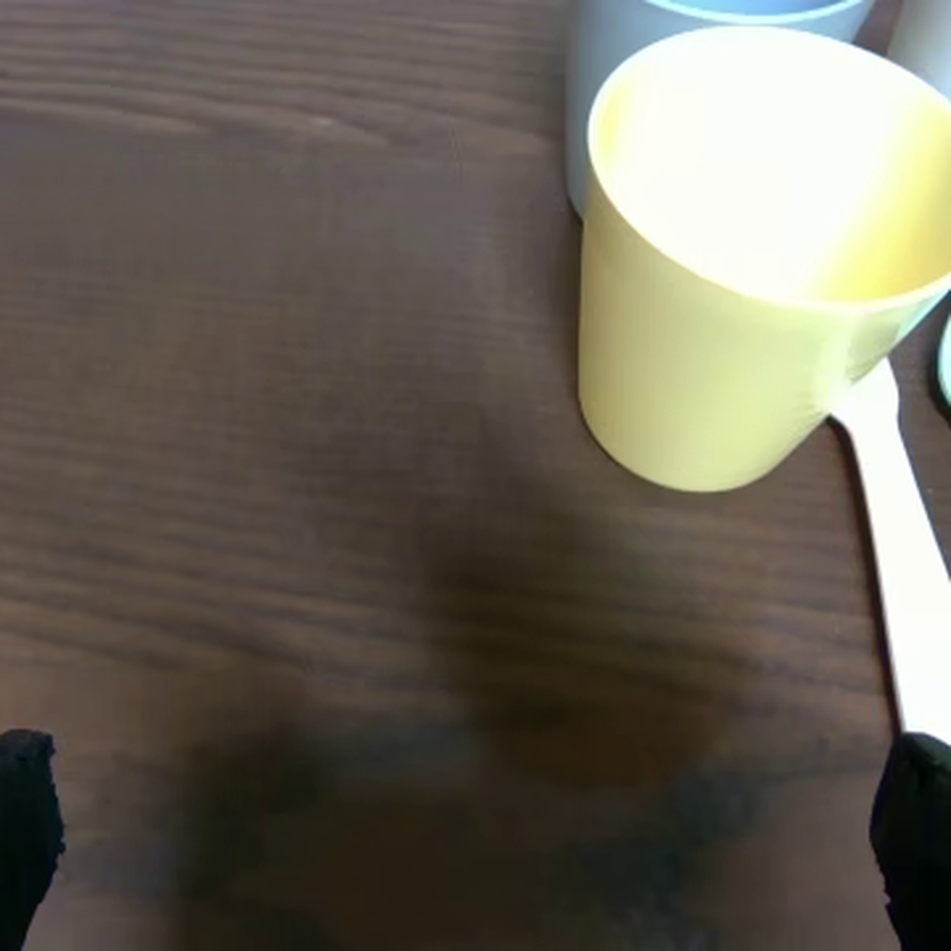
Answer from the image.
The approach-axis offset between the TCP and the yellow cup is 5.8 inches.
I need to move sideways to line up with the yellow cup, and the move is 3.1 inches to the right.
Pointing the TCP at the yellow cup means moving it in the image up.
